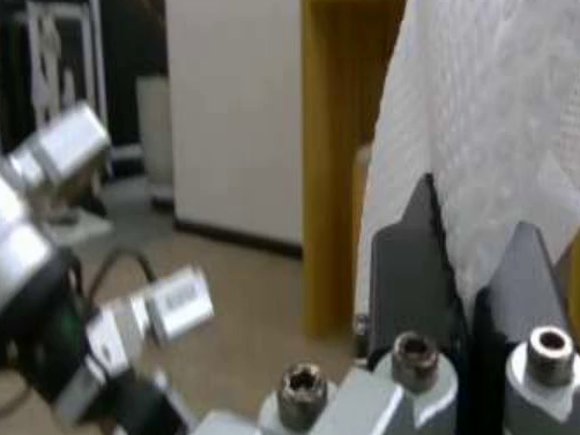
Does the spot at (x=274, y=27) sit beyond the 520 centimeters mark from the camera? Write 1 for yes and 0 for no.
0
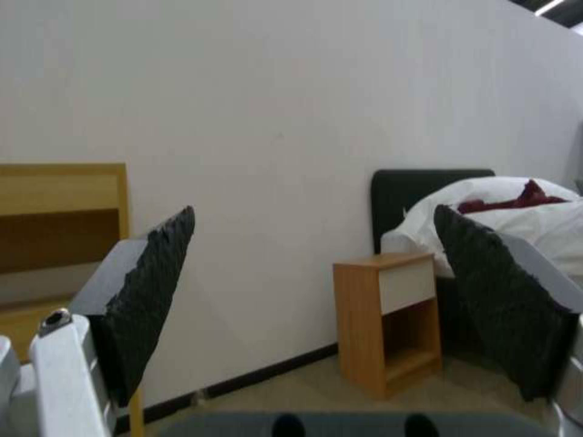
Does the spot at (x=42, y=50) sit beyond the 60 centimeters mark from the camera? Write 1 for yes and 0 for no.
1
